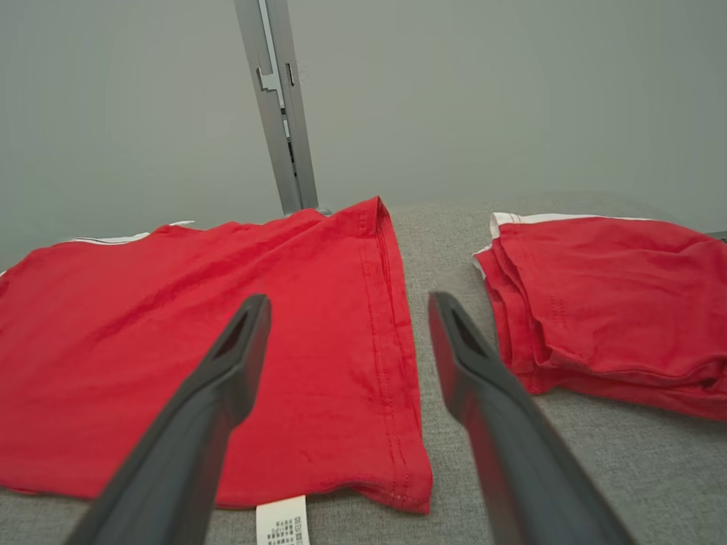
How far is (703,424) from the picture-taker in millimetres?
206

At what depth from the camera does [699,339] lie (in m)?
0.225

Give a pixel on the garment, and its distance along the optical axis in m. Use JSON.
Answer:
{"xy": [157, 340], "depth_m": 0.270}

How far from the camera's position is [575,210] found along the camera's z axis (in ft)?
1.386

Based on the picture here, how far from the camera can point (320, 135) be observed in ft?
2.056

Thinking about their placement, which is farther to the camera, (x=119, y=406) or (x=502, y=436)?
(x=119, y=406)

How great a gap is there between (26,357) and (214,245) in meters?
0.177

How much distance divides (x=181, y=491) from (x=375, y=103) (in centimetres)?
61.1

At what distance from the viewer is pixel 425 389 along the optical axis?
0.767 feet

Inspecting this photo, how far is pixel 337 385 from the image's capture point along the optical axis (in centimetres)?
23.4

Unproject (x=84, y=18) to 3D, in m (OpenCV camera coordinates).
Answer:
(-0.367, -0.338, 0.488)

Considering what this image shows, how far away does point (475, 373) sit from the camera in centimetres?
8.1

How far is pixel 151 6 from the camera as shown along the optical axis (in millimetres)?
490

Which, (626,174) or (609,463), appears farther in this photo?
(626,174)

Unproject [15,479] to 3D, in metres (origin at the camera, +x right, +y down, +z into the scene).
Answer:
(-0.181, 0.109, 0.189)

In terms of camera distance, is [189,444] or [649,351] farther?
[649,351]

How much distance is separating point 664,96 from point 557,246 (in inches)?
19.14

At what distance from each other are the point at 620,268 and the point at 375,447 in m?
0.182
